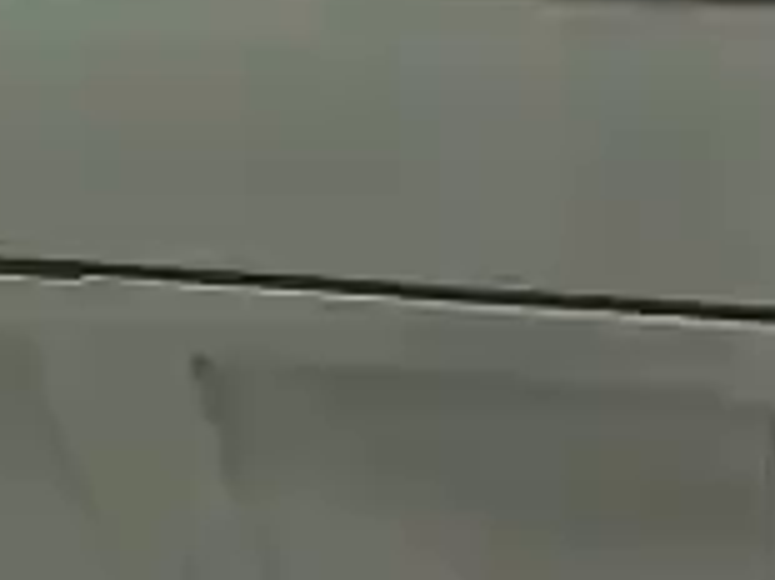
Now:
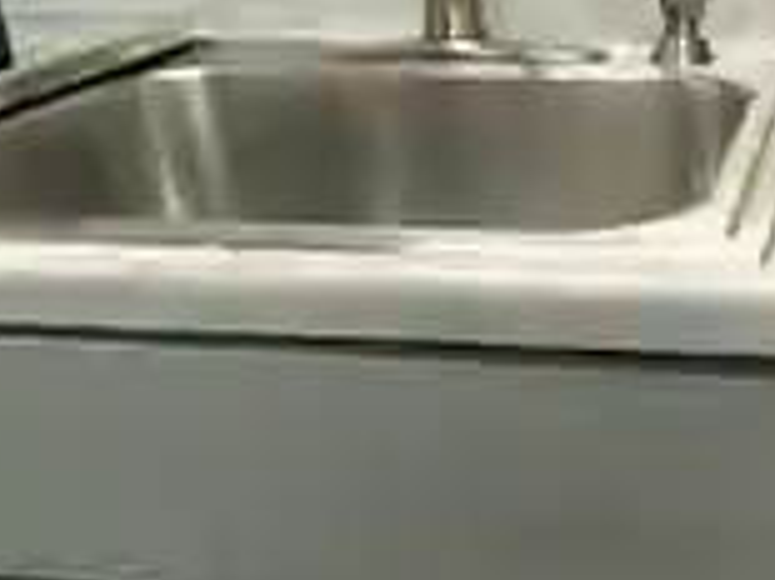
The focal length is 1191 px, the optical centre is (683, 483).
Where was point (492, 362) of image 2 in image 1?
out of view
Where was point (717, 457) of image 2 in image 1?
[720, 100]
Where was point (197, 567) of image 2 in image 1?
[178, 240]
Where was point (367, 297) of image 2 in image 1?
out of view
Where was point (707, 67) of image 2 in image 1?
out of view
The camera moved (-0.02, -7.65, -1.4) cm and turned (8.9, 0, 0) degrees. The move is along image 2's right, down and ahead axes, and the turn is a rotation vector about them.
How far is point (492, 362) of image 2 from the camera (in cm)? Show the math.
Match in image 1: out of view, so can't triangulate
Depth: about 57.0 cm
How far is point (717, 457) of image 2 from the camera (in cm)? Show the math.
Match in image 1: (720, 100)
Lens distortion: small
With the camera's turn undone = (720, 100) rotated by (-8.9, 0, 0) degrees = (719, 296)
Parallax in y = 296 - 457 = -161 px
Pixels from centre = 296 - 483 = -187 px
Depth = (focal length * move down - pixels from centre * move ahead) / parallax = (1191 * (-7.65) - (-187) * (-1.4)) / (-161) = (-9111.15 - 261.8) / (-161) = -9372.95 / (-161) = 58.2 cm
